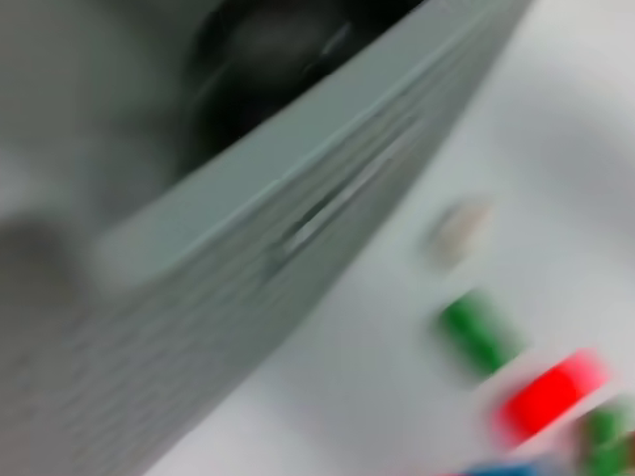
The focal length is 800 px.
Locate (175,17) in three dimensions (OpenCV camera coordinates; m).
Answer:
(-0.068, -0.105, 0.383)

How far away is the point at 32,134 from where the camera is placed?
0.323 metres

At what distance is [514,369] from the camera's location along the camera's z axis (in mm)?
334

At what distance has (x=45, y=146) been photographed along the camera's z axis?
32.1 centimetres

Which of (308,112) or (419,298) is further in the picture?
(419,298)

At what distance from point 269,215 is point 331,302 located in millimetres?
157

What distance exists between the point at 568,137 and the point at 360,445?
219 millimetres

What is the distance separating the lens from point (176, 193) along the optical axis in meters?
0.134

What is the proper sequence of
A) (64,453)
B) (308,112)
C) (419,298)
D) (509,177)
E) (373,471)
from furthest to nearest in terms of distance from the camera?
(509,177) → (419,298) → (373,471) → (64,453) → (308,112)

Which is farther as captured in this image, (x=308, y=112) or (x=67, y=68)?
(x=67, y=68)

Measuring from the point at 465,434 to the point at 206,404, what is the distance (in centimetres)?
10.8

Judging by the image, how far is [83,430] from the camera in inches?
6.96

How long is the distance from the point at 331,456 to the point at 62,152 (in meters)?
0.160

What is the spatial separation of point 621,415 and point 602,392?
11 millimetres

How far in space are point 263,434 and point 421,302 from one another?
0.094 meters

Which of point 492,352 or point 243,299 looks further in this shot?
point 492,352

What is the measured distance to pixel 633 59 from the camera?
0.480 m

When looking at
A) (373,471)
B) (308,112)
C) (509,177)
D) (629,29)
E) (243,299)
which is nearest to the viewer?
(308,112)

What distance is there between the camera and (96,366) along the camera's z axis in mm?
155

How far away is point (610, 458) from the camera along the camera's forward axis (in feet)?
1.042

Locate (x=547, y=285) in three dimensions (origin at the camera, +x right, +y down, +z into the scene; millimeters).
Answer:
(105, 22, 365)

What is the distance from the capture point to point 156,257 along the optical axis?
0.127 metres

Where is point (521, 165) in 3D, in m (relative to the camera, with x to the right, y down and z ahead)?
(0.103, -0.036, 0.404)
